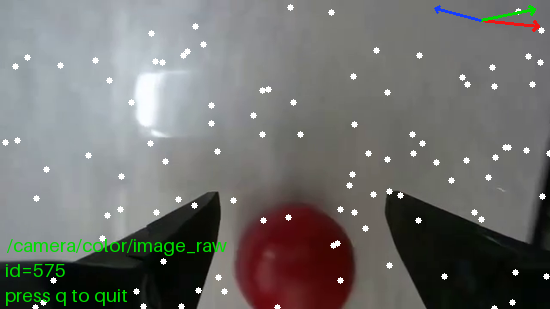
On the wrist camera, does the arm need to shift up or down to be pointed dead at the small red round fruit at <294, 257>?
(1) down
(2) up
1
